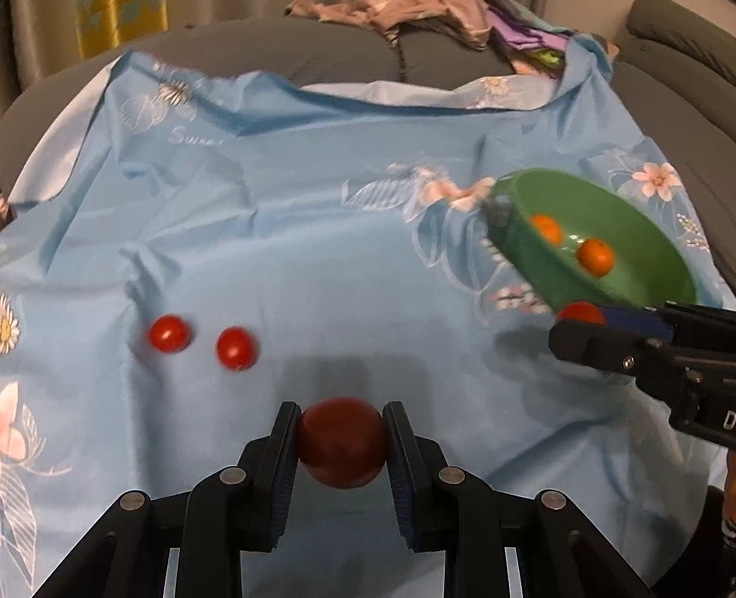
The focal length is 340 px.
<question>Estimate depth: the spot at x=407, y=143. Reply in plain English.</question>
<answer>Depth: 46.6 centimeters.</answer>
<question>How far is the spot at x=611, y=346 from where the picture was taken? Reply in plain English.</question>
<answer>The depth is 10.9 centimeters.</answer>
<question>checking depth order, the spot at x=106, y=236 or the spot at x=500, y=85 nearer the camera? Reply in plain English.</question>
<answer>The nearer one is the spot at x=106, y=236.</answer>
<question>distance camera the spot at x=516, y=141
Reply in plain English.</question>
<answer>I'd estimate 50.5 centimeters.</answer>
<question>Say whether the spot at x=541, y=182 sits closer to the lens than the spot at x=552, y=349 does. Answer yes or no.</question>
<answer>No.</answer>
